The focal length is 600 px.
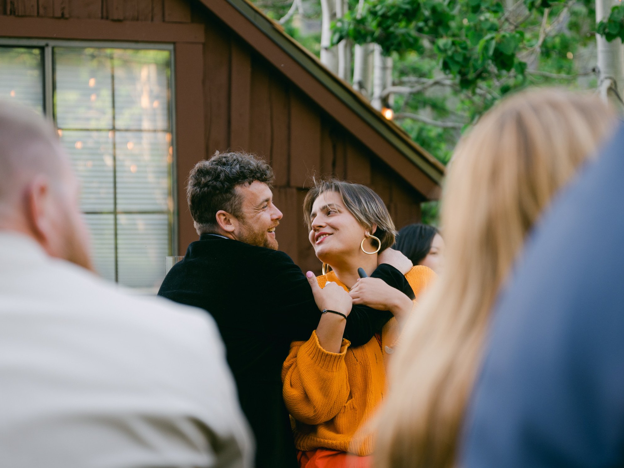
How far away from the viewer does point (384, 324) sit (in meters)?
3.01

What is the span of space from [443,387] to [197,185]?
2.19 m

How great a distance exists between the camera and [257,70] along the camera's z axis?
5.37 metres

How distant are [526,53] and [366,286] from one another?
7.09 meters

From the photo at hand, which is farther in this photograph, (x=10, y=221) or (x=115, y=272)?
(x=115, y=272)

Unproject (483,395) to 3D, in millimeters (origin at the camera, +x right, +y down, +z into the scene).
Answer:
(252, 238, 888)

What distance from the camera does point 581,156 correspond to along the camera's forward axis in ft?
3.93

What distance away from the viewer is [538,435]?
2.67ft

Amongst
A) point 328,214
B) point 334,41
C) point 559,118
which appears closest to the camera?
point 559,118

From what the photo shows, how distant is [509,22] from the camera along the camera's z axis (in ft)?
24.7

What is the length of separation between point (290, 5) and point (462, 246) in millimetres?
14195

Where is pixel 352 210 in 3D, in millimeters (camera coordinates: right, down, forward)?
(215, -128, 3239)

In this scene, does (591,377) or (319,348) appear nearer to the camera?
(591,377)

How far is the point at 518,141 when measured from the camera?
121cm

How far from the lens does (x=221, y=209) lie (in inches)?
119

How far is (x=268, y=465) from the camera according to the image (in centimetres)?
274

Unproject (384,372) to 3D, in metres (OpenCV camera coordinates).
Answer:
(0.36, 0.68, 2.96)

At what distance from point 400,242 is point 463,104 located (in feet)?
31.0

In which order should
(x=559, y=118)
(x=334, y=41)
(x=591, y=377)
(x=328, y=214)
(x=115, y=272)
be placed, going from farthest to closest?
(x=334, y=41) > (x=115, y=272) > (x=328, y=214) > (x=559, y=118) > (x=591, y=377)

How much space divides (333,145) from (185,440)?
4460 millimetres

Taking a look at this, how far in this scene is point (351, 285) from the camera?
3.33 m

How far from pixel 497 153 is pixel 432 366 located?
445 mm

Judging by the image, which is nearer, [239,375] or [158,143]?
[239,375]
